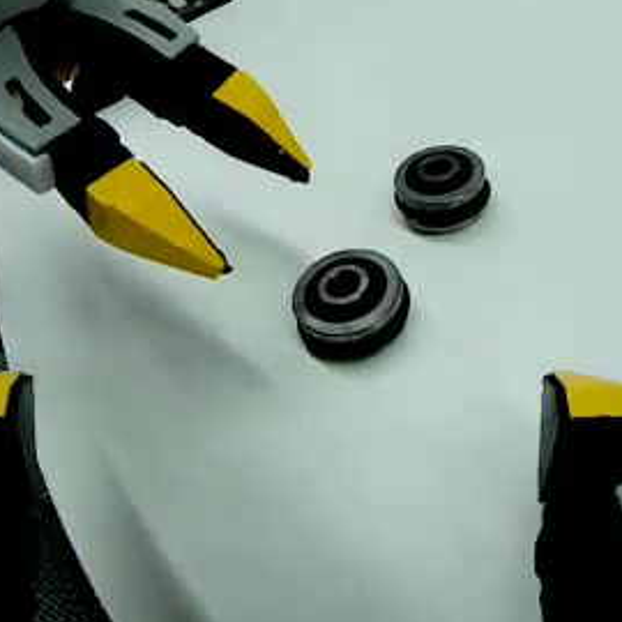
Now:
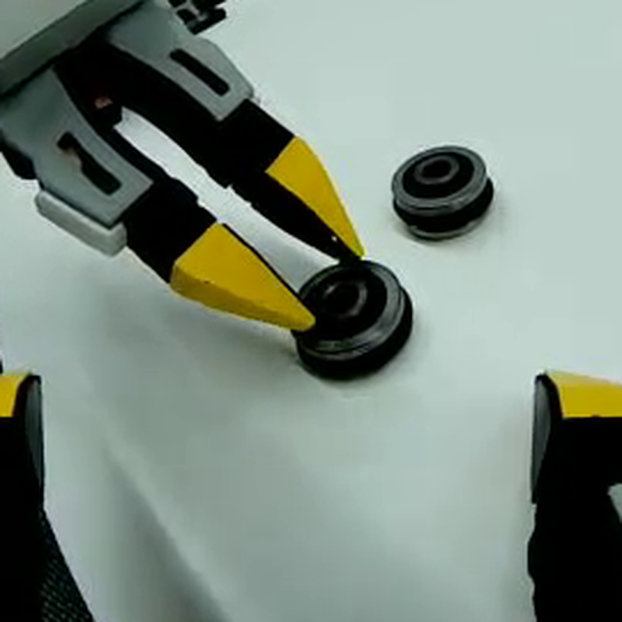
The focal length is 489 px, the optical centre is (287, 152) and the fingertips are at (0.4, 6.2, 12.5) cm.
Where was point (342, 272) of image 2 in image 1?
[345, 259]
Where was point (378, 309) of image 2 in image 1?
[378, 297]
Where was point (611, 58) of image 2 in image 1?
[610, 70]
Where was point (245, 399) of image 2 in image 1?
[240, 381]
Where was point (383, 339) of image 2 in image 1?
[381, 325]
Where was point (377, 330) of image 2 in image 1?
[375, 316]
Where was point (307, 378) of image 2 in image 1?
[303, 361]
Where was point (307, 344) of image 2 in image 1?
[306, 326]
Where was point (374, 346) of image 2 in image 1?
[372, 331]
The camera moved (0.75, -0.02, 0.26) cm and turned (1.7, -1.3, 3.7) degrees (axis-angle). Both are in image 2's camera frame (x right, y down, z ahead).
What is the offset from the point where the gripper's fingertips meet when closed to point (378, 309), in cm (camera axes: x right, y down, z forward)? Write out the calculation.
Match in image 1: (378, 297)
Lens distortion: small
With the camera's turn undone = (378, 297) rotated by (-1.7, 1.3, -3.7) degrees = (400, 307)
Parallax in x = 400 - 378 = 22 px
Pixels from centre = 400 - 287 = 113 px
Depth = (focal length · move right - pixels from centre · move ahead) / parallax = (489 · 0.75 - 113 · 0.26) / 22 = (366.75 - 29.38) / 22 = 337.37 / 22 = 15.3 cm
Right of the camera ≈ 3.0 cm
Down from the camera ≈ 5.2 cm
Offset = (right, down, depth) - fingertips = (3.0, 5.2, 15.3) - (0.4, 6.2, 12.5) = (2.6, -1.0, 2.8) cm
Between the fingers? no
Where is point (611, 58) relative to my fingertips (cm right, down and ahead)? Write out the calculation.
Match in image 1: (610, 70)
Lens distortion: too large to triangulate
Depth ≈ 24.7 cm
Right of the camera ≈ 19.7 cm
Down from the camera ≈ -5.7 cm
Offset = (right, down, depth) - fingertips = (19.7, -5.7, 24.7) - (0.4, 6.2, 12.5) = (19.3, -11.9, 12.2) cm
Between the fingers? no
